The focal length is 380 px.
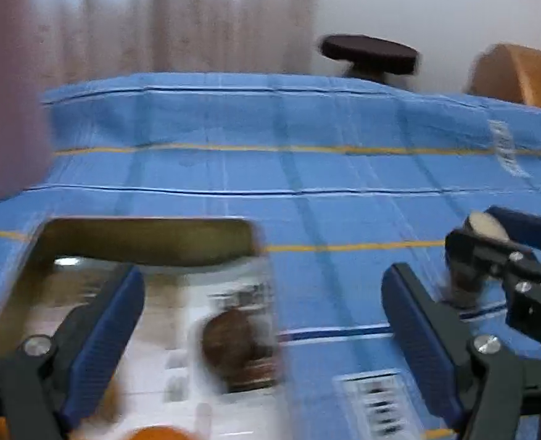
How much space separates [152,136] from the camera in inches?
15.80

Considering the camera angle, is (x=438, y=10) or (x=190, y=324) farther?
(x=438, y=10)

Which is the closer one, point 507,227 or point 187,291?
point 507,227

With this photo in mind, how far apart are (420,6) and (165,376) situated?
2.620m

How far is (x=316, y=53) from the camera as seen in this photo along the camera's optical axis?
243.6 cm

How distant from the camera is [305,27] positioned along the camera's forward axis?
2283 millimetres

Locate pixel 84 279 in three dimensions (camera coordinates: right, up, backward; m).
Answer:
(-0.127, -0.044, -0.237)

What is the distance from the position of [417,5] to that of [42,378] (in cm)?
268.2

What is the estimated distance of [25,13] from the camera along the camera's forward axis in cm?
25.7

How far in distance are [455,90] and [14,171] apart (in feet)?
8.584

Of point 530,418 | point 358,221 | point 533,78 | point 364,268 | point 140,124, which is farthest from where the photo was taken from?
point 533,78

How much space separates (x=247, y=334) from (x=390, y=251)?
0.512 feet

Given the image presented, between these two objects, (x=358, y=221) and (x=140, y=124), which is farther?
(x=140, y=124)

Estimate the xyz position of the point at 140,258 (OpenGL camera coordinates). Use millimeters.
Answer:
(-90, -29, -252)

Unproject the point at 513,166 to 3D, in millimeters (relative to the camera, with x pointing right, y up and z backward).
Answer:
(330, 62, -432)

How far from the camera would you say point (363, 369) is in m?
0.206

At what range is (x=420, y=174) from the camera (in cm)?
39.3

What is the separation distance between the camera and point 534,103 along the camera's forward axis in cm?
107.7

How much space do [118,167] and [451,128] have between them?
15.86 inches

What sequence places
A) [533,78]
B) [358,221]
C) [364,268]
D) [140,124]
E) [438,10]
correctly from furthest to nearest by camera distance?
[438,10]
[533,78]
[140,124]
[358,221]
[364,268]

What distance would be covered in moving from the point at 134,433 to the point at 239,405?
61 mm

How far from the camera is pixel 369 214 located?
330 mm

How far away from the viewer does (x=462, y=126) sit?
0.438 m
